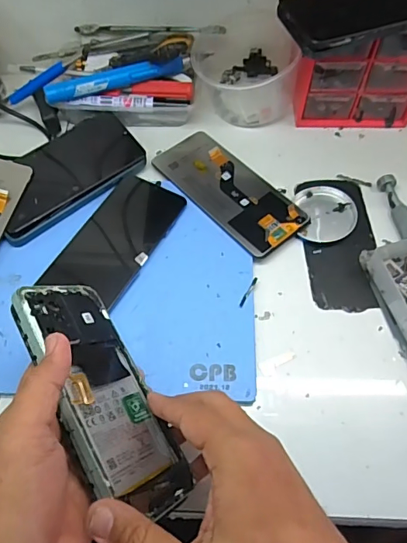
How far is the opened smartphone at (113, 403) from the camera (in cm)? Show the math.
Opposite edges: (32, 285), (158, 520)
True size across the view ≈ 17.5 cm
Apparent size = √((158 - 32)² + (520 - 285)²) = 267 px
Focal length ≈ 460 px
Depth = focal length · true size / apparent size = 460 · 17.5 / 267 = 30.1 cm
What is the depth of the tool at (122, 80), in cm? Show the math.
Opposite edges: (45, 95), (184, 63)
True size across the view ≈ 15.3 cm
Apparent size = √((184 - 45)² + (95 - 63)²) = 143 px
Depth = focal length · true size / apparent size = 460 · 15.3 / 143 = 49.2 cm
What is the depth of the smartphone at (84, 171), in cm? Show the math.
Opposite edges: (4, 236), (144, 149)
True size across the view ≈ 16.3 cm
Apparent size = √((144 - 4)² + (236 - 149)²) = 165 px
Depth = focal length · true size / apparent size = 460 · 16.3 / 165 = 45.4 cm
